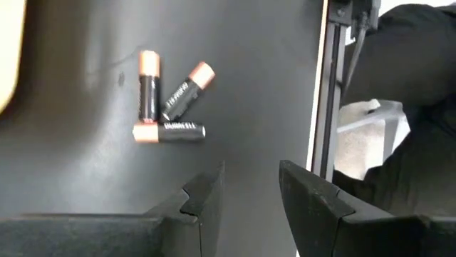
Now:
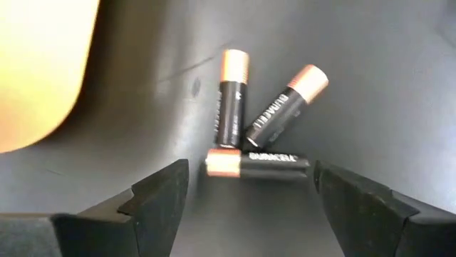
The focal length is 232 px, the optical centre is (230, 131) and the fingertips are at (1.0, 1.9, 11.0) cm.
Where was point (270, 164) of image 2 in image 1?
[179, 131]
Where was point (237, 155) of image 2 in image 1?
[156, 127]
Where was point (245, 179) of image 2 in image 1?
[162, 141]
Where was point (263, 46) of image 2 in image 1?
[170, 48]
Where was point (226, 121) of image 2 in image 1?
[146, 103]
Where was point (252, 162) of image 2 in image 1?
[166, 130]
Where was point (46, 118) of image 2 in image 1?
out of view
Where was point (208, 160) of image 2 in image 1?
[134, 131]
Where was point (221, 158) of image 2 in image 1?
[144, 129]
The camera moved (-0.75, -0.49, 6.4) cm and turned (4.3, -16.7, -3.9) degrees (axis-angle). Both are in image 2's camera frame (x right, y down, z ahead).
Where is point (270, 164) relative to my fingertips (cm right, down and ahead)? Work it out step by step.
Same point in image 1: (179, 131)
Lens distortion: small
Without the rotation = (179, 131) rotated by (-4.3, 16.7, 3.9) degrees = (247, 147)
Disparity in x = 247 - 270 = -23 px
Pixels from centre = 247 - 230 = 17 px
Depth = (focal length * move right - pixels from centre * move ahead) / disparity = (232 * (-0.75) - 17 * 6.4) / (-23) = (-174 - 108.8) / (-23) = -282.8 / (-23) = 12.3 cm
Right of the camera = (x - centre x) * depth / focal length = (270 - 230) * 12.3 / 232 = 2.1 cm
Down from the camera = (y - centre y) * depth / focal length = (164 - 131) * 12.3 / 232 = 1.7 cm
Offset = (right, down, depth) - fingertips = (2.1, 1.7, 12.3) - (1.0, 1.9, 11.0) = (1.1, -0.2, 1.3) cm
Would the fingertips close on that exact spot? maybe
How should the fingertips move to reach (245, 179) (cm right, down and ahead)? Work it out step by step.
Same point in image 1: (162, 141)
Lens distortion: small
Without the rotation = (162, 141) rotated by (-4.3, 16.7, 3.9) degrees = (230, 156)
Disparity in y = 156 - 179 = -23 px
Pixels from centre = 156 - 131 = 25 px
Depth = (focal length * move down - pixels from centre * move ahead) / disparity = (232 * (-0.49) - 25 * 6.4) / (-23) = (-113.68 - 160) / (-23) = -273.68 / (-23) = 11.9 cm
Right of the camera = (x - centre x) * depth / focal length = (245 - 230) * 11.9 / 232 = 0.8 cm
Down from the camera = (y - centre y) * depth / focal length = (179 - 131) * 11.9 / 232 = 2.5 cm
Offset = (right, down, depth) - fingertips = (0.8, 2.5, 11.9) - (1.0, 1.9, 11.0) = (-0.2, 0.6, 0.9) cm
Would the fingertips close on that exact spot? maybe
